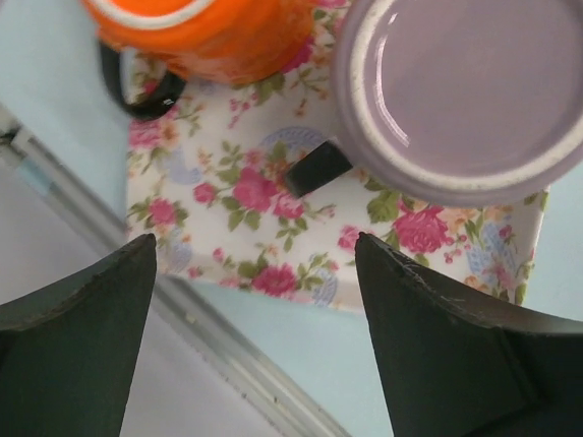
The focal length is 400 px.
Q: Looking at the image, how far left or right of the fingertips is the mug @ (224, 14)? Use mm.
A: left 10
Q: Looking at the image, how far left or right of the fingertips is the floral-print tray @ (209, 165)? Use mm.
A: left 28
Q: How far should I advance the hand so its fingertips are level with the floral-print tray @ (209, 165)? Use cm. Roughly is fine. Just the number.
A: 8
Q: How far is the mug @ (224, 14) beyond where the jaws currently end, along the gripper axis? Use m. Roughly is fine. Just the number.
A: 0.05
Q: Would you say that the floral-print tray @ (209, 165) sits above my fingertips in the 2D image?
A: yes
